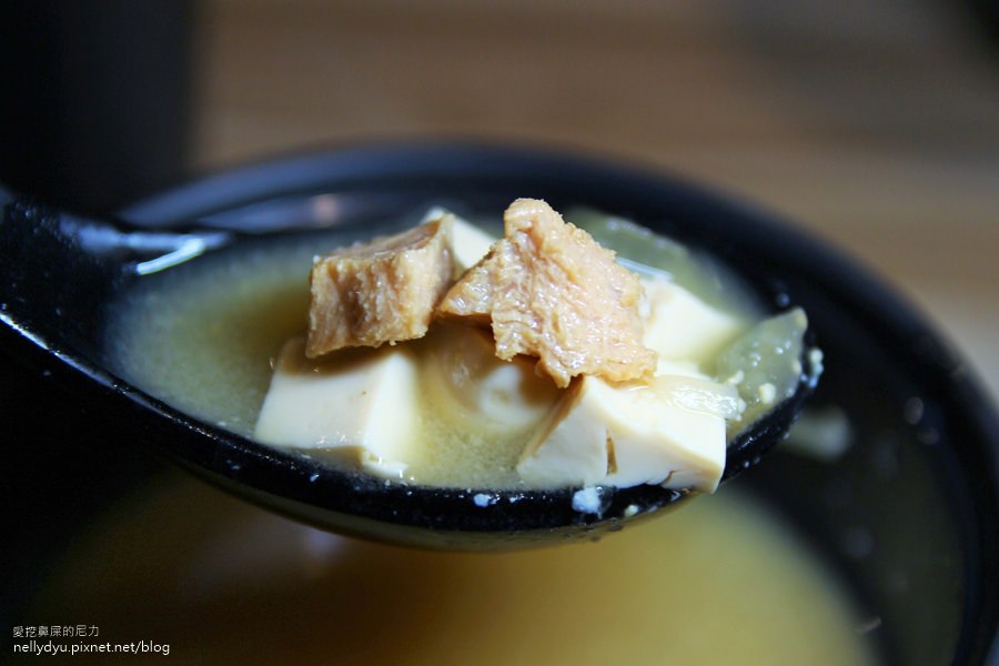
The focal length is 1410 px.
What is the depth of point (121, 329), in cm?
13.0
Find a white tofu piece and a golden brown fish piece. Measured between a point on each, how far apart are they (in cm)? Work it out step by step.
White tofu piece: at (633, 435), depth ≈ 11.0 cm
Golden brown fish piece: at (556, 299), depth ≈ 11.2 cm
Difference across the image ≈ 1.2 cm
Depth difference = 11.2 - 11.0 = 0.2 cm
Total distance = sqrt(difference across the image^2 + depth difference^2) = sqrt(1.2^2 + 0.2^2) = 1.2 cm
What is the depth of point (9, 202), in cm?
12.3
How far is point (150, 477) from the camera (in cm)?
16.4
